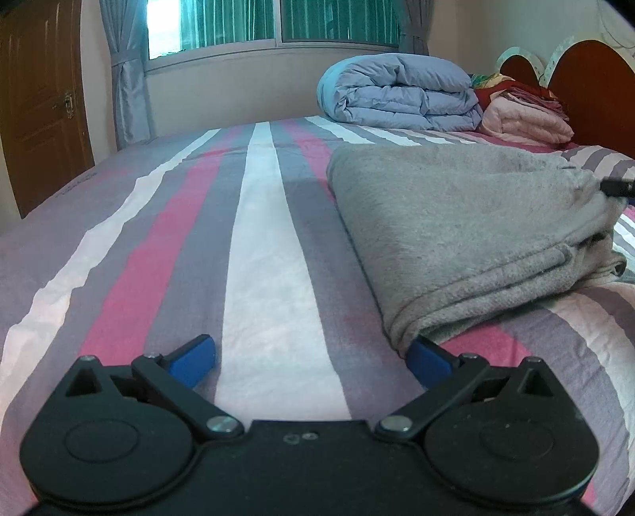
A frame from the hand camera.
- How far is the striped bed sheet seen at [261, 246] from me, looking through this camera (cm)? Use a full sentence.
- As far as I can tell, the striped bed sheet seen at [261, 246] is 23.1 cm from the camera.
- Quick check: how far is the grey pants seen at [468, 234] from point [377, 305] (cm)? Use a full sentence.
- Taking depth into account, the grey pants seen at [468, 234] and point [377, 305] are 7.0 cm apart.
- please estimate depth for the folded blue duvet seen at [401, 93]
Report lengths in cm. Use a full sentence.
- The folded blue duvet seen at [401, 93] lies at roughly 79.6 cm from the camera.
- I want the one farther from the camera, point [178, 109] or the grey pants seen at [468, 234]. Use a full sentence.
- For point [178, 109] versus the grey pants seen at [468, 234], the deeper object is point [178, 109].
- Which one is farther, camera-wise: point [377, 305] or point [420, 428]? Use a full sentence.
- Comparing point [377, 305] with point [420, 428], the object at greater depth is point [377, 305].
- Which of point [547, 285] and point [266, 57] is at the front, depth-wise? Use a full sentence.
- Of point [547, 285] and point [266, 57], the shallower in depth is point [547, 285].
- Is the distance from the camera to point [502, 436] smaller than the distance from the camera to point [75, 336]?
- Yes
